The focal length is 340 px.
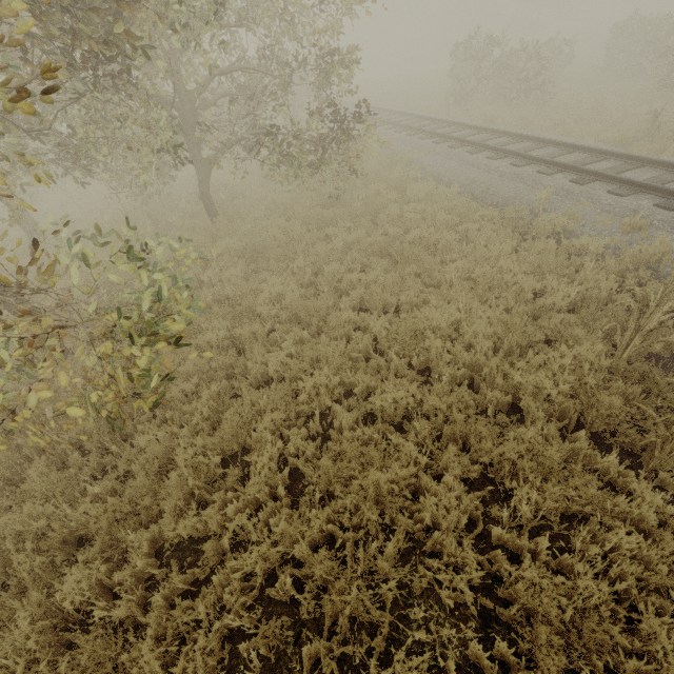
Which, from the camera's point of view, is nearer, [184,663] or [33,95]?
[33,95]

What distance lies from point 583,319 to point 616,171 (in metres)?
5.99

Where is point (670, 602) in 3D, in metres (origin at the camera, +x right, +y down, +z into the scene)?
(2.87, 2.29, 2.91)

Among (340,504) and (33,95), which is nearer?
(33,95)

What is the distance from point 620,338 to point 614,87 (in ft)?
69.3

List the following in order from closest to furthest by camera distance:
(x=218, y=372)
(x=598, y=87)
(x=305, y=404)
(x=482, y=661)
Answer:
(x=482, y=661) < (x=305, y=404) < (x=218, y=372) < (x=598, y=87)

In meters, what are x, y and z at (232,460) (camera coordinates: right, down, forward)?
(-1.44, 1.70, 4.62)

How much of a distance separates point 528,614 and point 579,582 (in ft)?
2.08

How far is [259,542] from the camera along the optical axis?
12.4 feet

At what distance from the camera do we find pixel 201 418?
4.68 meters

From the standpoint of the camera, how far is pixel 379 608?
3230 mm

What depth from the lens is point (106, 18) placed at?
464cm

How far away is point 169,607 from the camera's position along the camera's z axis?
341cm

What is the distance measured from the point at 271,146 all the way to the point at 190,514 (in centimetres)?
746

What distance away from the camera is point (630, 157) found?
8875 mm

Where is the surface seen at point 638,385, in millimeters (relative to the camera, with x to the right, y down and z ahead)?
(4001, 649, 4469)

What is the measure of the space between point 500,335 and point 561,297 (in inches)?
54.5

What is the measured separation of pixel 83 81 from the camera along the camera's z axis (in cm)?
409

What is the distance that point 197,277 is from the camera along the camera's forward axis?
8172mm

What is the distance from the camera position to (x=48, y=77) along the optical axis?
1.81 metres

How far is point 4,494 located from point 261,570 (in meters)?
3.78

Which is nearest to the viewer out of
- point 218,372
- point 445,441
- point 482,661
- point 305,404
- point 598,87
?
point 482,661

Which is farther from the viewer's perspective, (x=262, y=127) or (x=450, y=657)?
(x=262, y=127)
